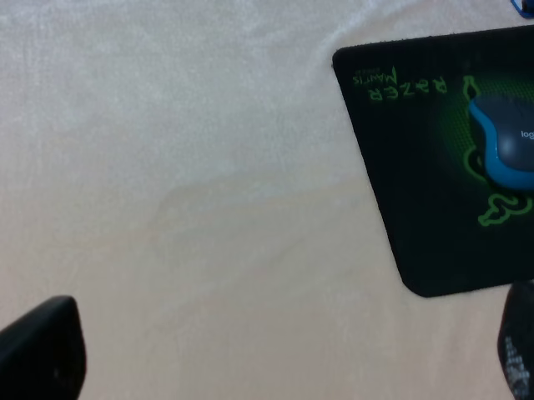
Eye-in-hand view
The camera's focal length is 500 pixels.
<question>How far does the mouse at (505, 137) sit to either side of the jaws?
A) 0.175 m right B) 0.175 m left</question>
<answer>A</answer>
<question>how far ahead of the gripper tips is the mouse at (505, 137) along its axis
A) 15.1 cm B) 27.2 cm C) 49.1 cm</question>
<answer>B</answer>
